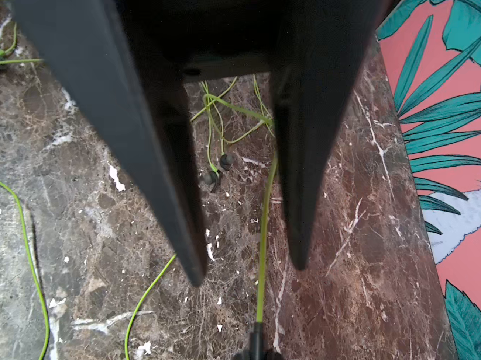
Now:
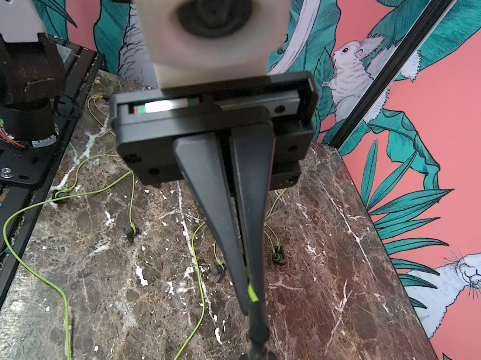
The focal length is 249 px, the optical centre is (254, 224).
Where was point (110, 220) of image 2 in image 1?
[70, 102]
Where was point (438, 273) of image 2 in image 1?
[466, 198]
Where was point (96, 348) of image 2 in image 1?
[66, 259]
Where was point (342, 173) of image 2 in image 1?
[376, 64]
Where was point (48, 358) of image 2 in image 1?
[8, 267]
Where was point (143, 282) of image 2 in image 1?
[119, 186]
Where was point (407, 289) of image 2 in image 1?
[424, 212]
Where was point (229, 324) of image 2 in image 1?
[223, 240]
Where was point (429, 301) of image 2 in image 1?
[446, 228]
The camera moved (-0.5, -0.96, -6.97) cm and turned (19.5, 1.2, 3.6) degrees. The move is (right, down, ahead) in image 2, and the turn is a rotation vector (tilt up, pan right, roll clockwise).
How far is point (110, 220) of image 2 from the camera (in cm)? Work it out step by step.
Same point in image 1: (70, 102)
Lens distortion: small, but non-square pixels can throw off triangulation
Estimated depth ~ 37.9 cm
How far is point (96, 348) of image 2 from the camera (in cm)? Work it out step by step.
Same point in image 1: (66, 259)
Lens distortion: small, but non-square pixels can throw off triangulation
Estimated depth ~ 28.8 cm
